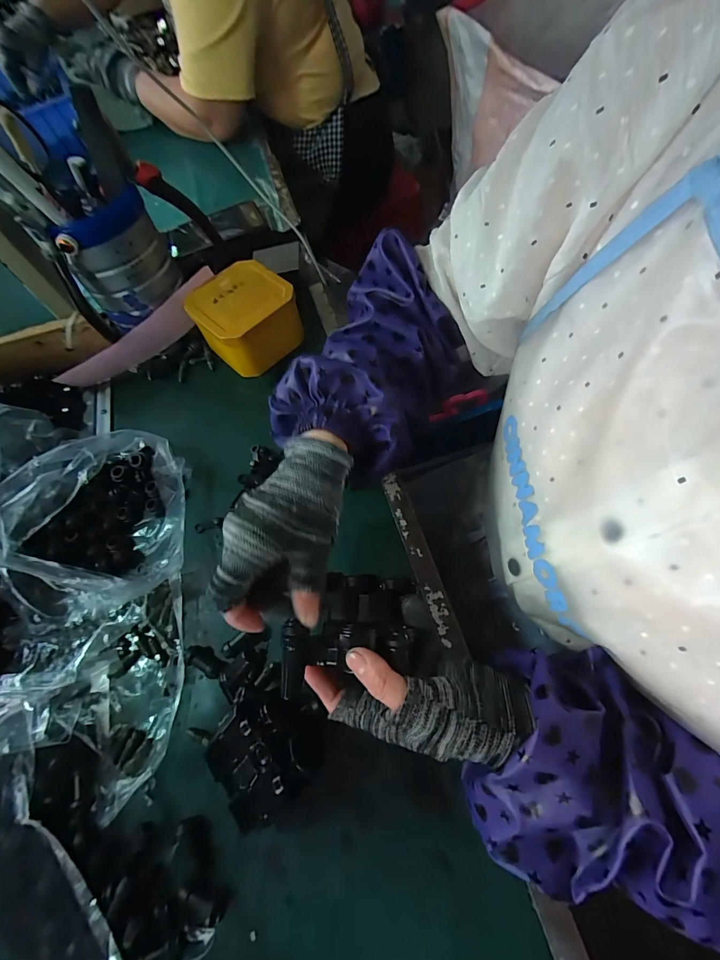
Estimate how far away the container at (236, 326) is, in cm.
44.4
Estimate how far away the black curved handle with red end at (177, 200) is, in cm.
42.3
